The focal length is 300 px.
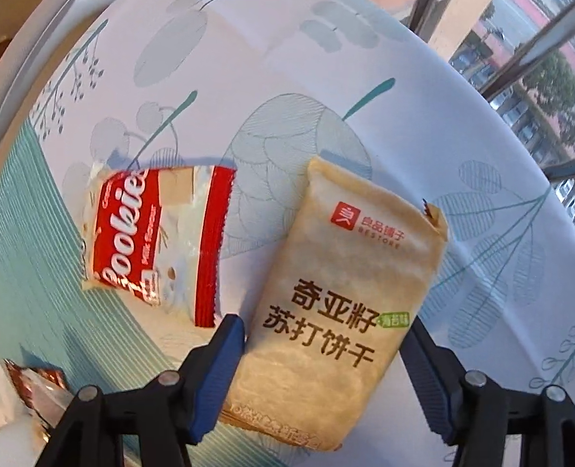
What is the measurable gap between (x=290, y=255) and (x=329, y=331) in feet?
0.10

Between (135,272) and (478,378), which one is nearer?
(478,378)

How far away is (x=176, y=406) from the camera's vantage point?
0.07m

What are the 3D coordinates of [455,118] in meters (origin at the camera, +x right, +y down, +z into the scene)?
(0.072, -0.052, 0.109)

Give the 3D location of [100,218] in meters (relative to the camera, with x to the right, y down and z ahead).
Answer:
(-0.088, -0.008, 0.119)

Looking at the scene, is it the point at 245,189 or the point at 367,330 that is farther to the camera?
the point at 245,189

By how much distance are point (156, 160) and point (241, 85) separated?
0.05 metres

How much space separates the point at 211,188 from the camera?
119 mm

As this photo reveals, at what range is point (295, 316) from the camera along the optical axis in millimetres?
106

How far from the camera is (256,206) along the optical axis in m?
0.12

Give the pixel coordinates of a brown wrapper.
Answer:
(36, 386)

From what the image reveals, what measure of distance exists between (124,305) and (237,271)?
2.66 inches

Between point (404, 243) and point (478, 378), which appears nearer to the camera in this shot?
point (478, 378)

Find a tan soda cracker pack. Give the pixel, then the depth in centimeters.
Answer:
(339, 301), 10.4 centimeters

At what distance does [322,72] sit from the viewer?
0.12 meters

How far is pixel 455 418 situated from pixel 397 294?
5.1 centimetres

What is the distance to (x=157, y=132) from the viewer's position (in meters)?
0.13

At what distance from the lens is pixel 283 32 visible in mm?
119

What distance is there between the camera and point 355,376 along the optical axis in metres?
0.10
